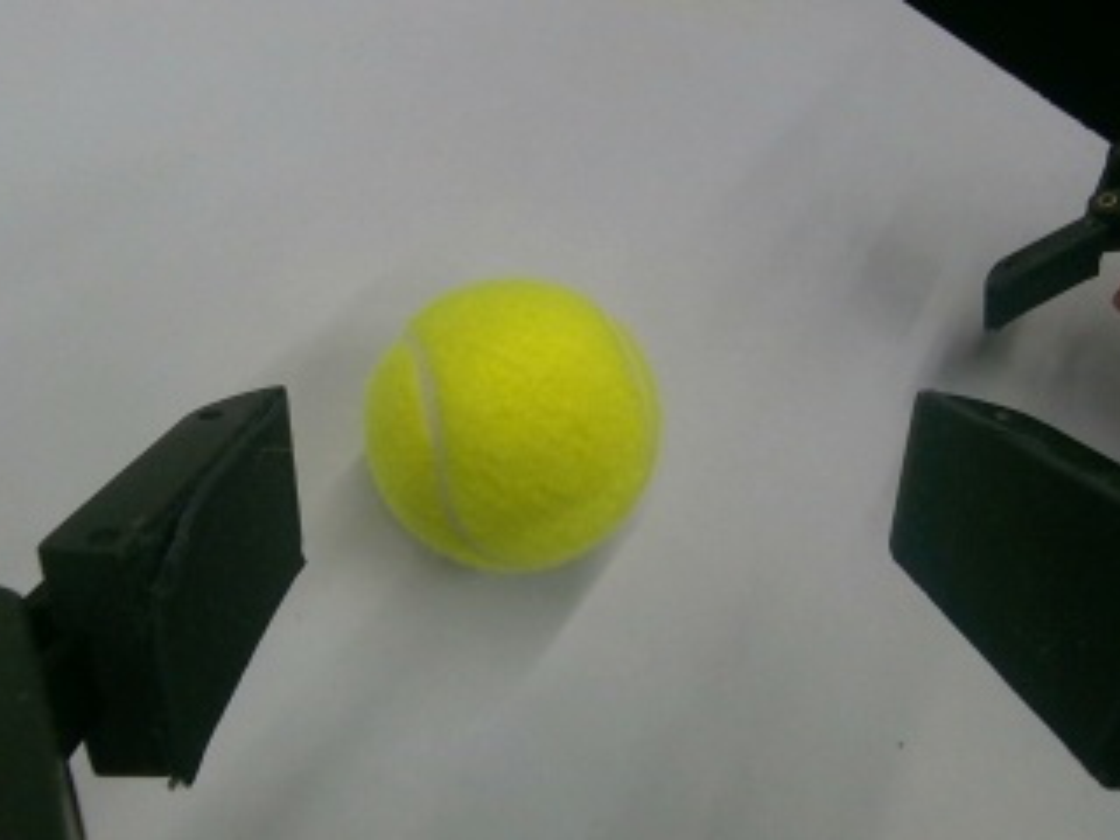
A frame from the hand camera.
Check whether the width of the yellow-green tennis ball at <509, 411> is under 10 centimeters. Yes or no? yes
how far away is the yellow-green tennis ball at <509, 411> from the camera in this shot 14.5 centimeters
